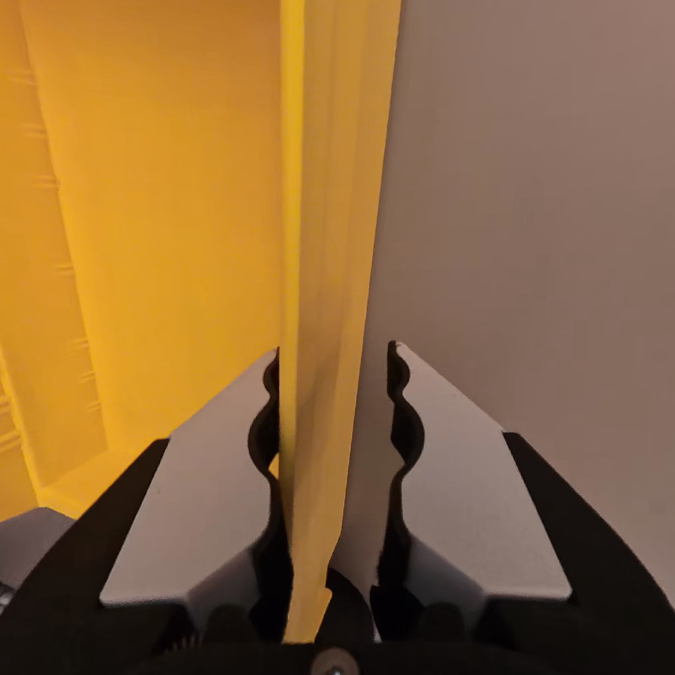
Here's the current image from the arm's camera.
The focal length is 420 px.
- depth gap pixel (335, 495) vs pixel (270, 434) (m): 0.086
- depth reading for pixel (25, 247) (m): 0.231
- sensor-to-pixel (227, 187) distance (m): 0.206
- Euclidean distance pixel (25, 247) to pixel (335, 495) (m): 0.209
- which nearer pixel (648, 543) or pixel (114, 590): pixel (114, 590)
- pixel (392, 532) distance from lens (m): 0.071
